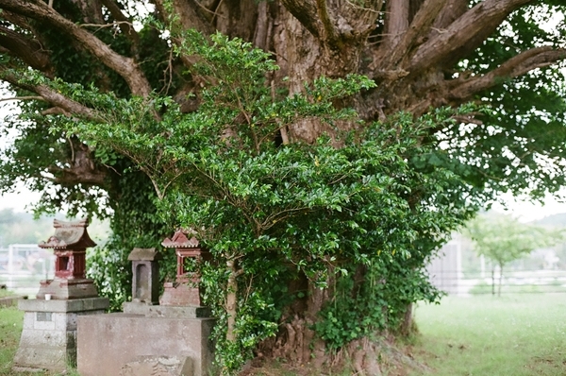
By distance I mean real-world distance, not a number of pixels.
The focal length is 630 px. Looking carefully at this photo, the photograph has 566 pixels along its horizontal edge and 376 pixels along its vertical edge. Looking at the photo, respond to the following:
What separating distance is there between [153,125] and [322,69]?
6.59ft

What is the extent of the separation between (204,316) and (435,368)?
3.60 m

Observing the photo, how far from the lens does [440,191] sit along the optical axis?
755 centimetres

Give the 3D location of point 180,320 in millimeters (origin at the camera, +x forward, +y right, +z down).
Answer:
(7000, -1132, 1465)

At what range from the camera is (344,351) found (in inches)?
323

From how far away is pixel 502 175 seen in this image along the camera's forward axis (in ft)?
30.8

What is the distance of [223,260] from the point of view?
662cm

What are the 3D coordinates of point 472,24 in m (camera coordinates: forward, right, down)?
(8.09, 2.42, -2.09)

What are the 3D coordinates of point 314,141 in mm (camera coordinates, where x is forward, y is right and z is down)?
(7652, 382, -564)

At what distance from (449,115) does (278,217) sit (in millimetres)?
3340

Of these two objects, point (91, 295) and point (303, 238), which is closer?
point (303, 238)

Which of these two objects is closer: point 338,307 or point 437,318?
point 338,307

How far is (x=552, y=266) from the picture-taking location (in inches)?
1155

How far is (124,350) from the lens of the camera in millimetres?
7355

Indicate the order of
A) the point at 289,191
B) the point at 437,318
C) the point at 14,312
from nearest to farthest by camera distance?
the point at 289,191 < the point at 14,312 < the point at 437,318

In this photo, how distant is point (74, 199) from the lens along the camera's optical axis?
11234 mm

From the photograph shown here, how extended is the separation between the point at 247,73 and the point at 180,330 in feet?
9.58

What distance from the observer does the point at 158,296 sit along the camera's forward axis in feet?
26.8

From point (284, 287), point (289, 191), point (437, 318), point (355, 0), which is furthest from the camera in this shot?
point (437, 318)

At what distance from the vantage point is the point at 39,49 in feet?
30.8

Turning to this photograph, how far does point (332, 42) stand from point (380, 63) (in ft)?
4.58

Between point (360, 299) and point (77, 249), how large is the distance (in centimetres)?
389

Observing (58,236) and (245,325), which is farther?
(58,236)
